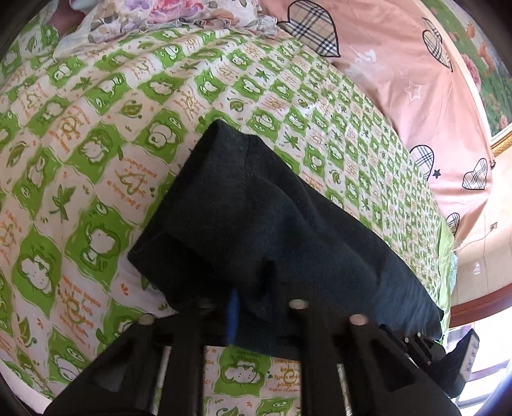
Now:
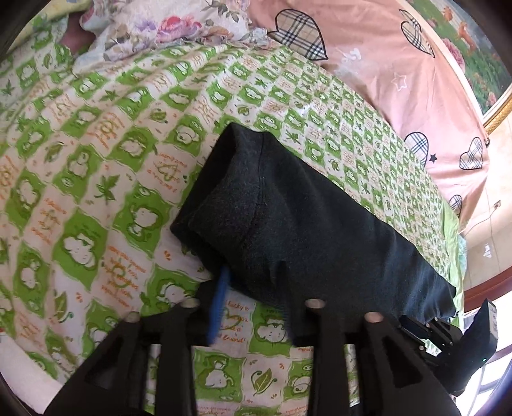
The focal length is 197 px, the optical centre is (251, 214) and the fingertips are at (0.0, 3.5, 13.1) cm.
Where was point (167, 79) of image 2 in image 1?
[151, 65]
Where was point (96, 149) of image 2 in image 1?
[54, 152]
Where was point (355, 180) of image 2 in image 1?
[355, 195]
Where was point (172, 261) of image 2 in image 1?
[129, 296]
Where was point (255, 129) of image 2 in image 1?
[247, 129]
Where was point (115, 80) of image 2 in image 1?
[93, 64]
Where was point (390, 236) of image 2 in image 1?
[385, 255]
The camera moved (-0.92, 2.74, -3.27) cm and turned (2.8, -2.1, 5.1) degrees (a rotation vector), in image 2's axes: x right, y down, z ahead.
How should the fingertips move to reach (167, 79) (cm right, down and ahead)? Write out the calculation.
Match in image 1: (151, 65)
Lens distortion: too large to triangulate
Depth by eye ≈ 18.6 cm
Right of the camera ≈ -10.4 cm
Down from the camera ≈ -16.8 cm
Offset = (right, down, depth) - fingertips = (-10.4, -16.8, 18.6) - (0.0, 3.5, 13.1) = (-10.4, -20.3, 5.5) cm
Would closing now pinch that exact spot? no
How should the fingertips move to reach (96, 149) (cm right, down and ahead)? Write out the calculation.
Match in image 1: (54, 152)
Lens distortion: too large to triangulate
Depth by eye ≈ 12.3 cm
Right of the camera ≈ -13.3 cm
Down from the camera ≈ -5.6 cm
Offset = (right, down, depth) - fingertips = (-13.3, -5.6, 12.3) - (0.0, 3.5, 13.1) = (-13.3, -9.1, -0.8) cm
Would closing now pinch that exact spot? no
